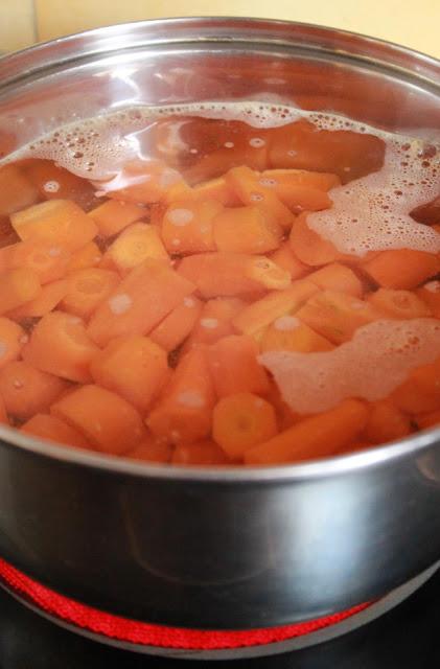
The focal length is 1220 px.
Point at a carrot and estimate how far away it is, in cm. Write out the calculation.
Location: (313, 436)
Opposite edges: (246, 463), (368, 413)
Size in pixels = sqrt((368 - 246)^2 + (463 - 413)^2) = 132 px
Real size: about 5.0 cm
Depth = focal length * real size / size in pixels = 1220 * 5.0 / 132 = 46.2 cm
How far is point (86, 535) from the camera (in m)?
0.430
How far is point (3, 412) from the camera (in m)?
0.486
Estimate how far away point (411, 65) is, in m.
0.580
